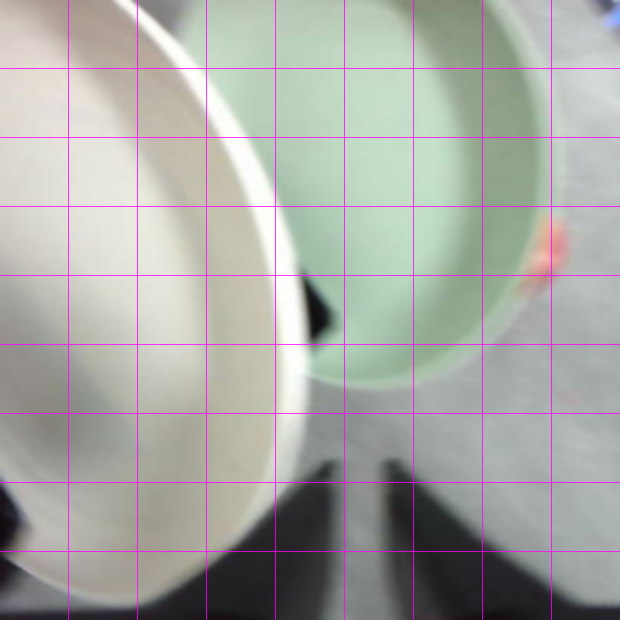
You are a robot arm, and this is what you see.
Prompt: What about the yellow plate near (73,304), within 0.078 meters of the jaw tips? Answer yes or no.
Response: no

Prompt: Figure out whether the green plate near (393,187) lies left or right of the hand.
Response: right

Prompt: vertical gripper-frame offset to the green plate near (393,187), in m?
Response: up by 0.035 meters

